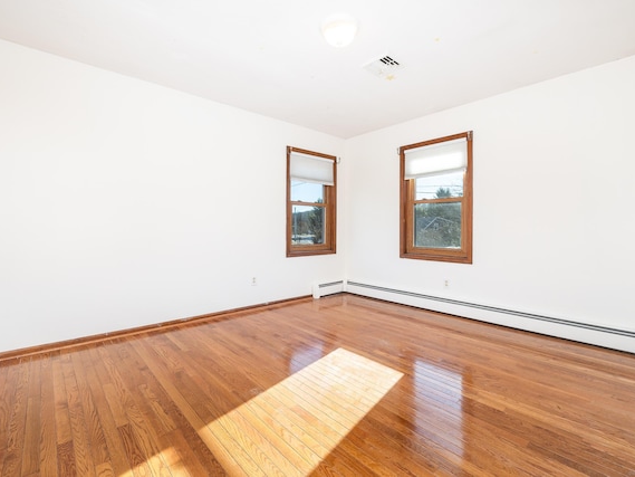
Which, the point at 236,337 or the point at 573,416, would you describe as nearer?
the point at 573,416

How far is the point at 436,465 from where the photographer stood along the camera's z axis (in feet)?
4.71

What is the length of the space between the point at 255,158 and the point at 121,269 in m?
2.13

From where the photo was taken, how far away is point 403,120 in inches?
174

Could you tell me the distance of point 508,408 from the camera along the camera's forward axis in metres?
1.89

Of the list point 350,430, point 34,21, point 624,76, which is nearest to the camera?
point 350,430

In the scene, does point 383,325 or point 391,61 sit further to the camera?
point 383,325

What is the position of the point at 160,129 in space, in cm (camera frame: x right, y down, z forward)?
(-175, -121, 340)

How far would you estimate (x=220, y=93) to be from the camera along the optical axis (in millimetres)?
3584

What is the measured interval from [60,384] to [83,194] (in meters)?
1.70

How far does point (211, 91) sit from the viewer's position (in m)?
3.53

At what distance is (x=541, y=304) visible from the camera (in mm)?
3282

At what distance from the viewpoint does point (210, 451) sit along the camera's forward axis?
1533 millimetres

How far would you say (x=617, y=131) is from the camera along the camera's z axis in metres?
2.84

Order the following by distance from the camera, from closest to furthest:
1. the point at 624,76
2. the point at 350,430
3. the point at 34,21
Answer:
the point at 350,430, the point at 34,21, the point at 624,76

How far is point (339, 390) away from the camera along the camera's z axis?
6.96ft

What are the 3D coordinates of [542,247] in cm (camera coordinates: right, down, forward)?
(241, 10, 327)

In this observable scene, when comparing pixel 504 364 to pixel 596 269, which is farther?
pixel 596 269

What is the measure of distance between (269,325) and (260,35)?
285 centimetres

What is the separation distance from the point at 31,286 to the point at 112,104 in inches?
73.6

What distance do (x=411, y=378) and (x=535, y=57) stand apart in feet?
9.96

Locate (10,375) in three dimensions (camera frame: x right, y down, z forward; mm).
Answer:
(-2301, 1029, 2296)

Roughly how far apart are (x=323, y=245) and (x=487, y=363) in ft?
10.2
